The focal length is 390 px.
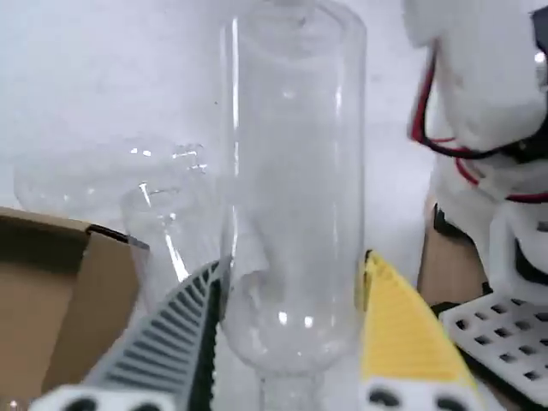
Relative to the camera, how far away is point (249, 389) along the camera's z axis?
0.663 feet

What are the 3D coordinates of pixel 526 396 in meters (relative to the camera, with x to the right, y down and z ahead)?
(0.100, 0.076, 0.154)

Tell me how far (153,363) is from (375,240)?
14.8 centimetres

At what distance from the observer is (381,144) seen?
237 mm

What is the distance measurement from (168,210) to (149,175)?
0.106ft

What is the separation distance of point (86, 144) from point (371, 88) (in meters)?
0.209

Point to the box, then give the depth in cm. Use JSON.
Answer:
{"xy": [52, 283], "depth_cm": 24.5}

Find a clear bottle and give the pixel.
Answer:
[292,171]

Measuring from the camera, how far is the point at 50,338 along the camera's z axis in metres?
0.231

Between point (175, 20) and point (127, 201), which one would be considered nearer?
point (127, 201)

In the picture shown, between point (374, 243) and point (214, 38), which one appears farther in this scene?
point (214, 38)

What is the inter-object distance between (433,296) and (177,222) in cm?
15.3

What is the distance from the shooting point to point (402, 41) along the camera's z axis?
267 mm

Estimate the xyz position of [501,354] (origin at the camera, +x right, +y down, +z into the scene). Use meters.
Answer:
(0.093, 0.061, 0.159)

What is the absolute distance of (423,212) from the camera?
0.215 m

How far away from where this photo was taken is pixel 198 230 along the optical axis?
0.238m

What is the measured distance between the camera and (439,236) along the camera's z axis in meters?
0.202

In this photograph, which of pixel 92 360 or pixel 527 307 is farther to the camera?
pixel 92 360

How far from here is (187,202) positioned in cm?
24.8
